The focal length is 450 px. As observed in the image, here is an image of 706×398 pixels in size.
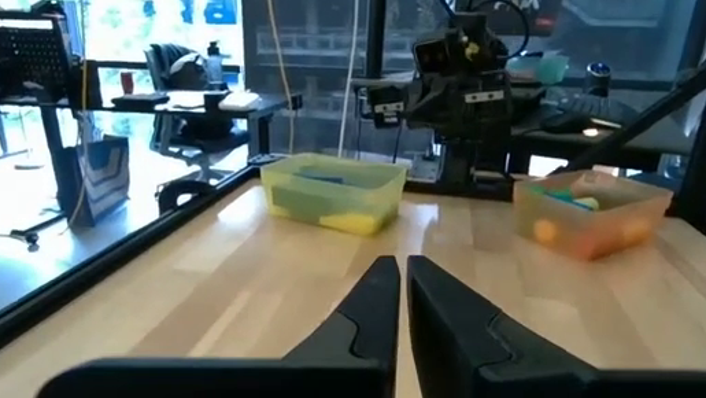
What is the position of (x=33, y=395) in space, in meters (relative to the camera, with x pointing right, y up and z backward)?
(-0.223, -0.137, -0.304)

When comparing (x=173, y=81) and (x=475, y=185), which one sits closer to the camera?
(x=475, y=185)

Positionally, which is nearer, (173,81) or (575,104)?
(575,104)

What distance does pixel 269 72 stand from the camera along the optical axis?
3534mm

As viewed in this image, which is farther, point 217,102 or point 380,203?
point 217,102

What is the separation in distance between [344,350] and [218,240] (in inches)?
20.30

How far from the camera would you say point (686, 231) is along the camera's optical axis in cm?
62.9

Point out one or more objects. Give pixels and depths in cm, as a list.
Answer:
- yellow tray (332, 191): 57.8 cm

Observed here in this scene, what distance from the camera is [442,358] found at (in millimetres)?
75

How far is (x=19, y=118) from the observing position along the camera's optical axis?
3582 millimetres

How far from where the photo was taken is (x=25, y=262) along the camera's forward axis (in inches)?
88.36

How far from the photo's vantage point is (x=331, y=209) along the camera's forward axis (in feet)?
1.927

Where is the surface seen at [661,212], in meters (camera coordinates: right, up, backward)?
(0.403, -0.017, -0.577)

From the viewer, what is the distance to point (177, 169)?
331.6 cm

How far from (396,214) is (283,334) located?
1.001ft

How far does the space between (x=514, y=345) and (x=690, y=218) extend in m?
0.777

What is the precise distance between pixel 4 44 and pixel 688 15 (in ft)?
13.473

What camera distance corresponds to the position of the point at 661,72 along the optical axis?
123.37 inches
